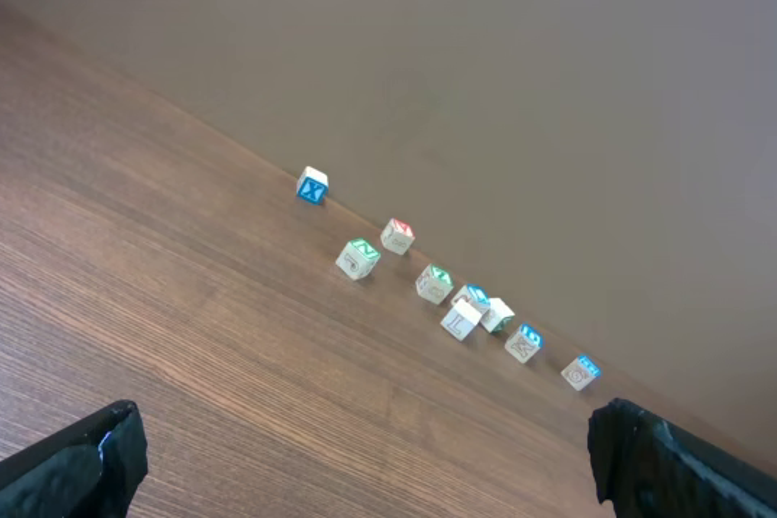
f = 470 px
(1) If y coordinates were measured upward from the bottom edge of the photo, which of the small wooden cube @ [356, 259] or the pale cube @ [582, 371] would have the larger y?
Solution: The small wooden cube.
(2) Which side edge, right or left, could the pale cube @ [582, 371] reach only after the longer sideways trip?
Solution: Left.
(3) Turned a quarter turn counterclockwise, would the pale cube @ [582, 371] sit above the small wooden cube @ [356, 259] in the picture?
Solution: Yes.
